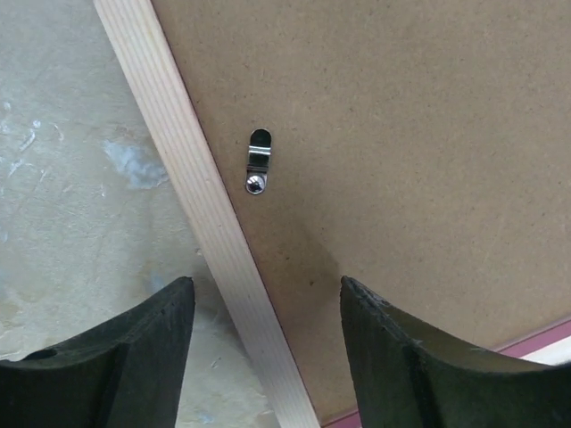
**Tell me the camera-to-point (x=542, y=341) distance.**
About 18.3 cm

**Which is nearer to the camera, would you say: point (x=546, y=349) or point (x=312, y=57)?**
Point (x=312, y=57)

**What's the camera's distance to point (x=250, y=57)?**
About 12.6 cm

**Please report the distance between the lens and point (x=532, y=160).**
About 15.9 cm

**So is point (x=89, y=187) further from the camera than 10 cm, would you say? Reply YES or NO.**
YES

